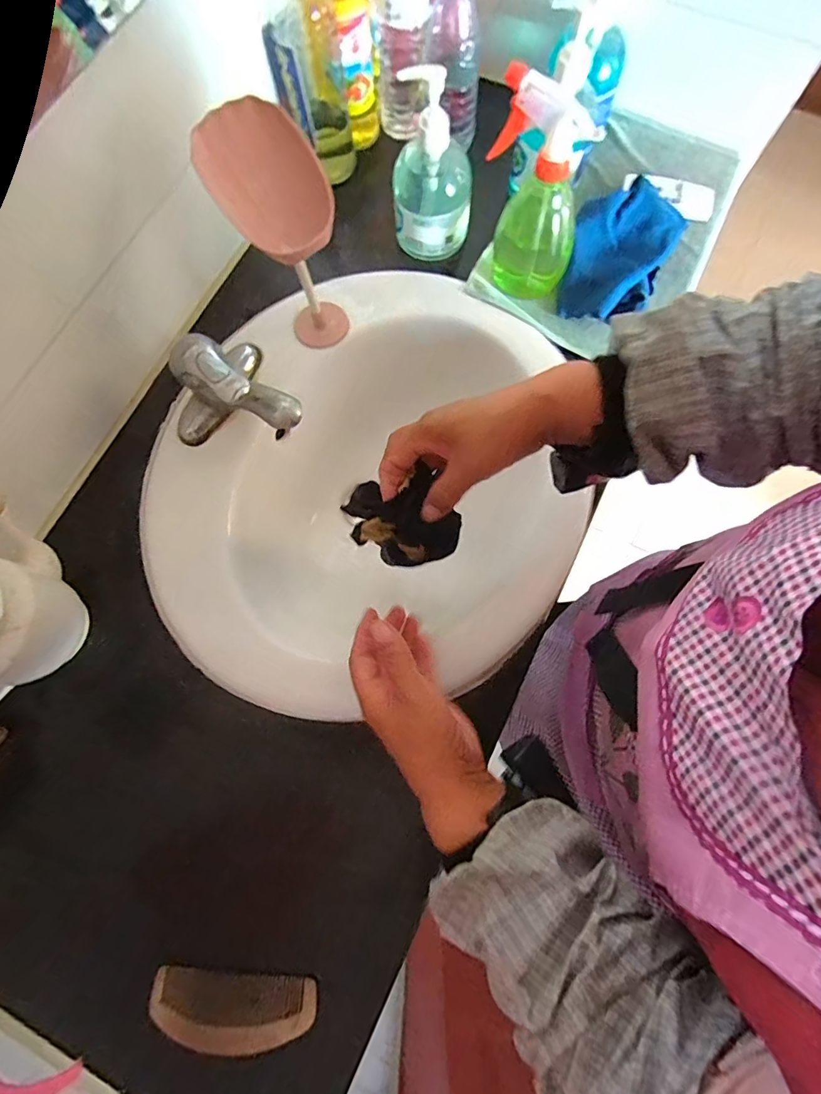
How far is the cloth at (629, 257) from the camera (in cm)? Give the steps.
Edge pixels: (645, 176), (567, 319)
Real size ~ 17.9 cm
Apparent size = sqrt((645 - 567)**2 + (319 - 176)**2) = 163 px
Focal length ~ 480 px
Depth = focal length * real size / apparent size = 480 * 17.9 / 163 = 52.7 cm
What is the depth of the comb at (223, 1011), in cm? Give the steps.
Edge pixels: (148, 1006), (315, 1020)
Real size ~ 13.7 cm
Apparent size = sqrt((315 - 148)**2 + (1020 - 1006)**2) = 168 px
Depth = focal length * real size / apparent size = 480 * 13.7 / 168 = 39.1 cm
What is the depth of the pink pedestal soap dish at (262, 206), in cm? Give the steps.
Edge pixels: (210, 111), (347, 333)
Real size ~ 24.7 cm
Apparent size = sqrt((347 - 210)**2 + (333 - 111)**2) = 261 px
Depth = focal length * real size / apparent size = 480 * 24.7 / 261 = 45.4 cm
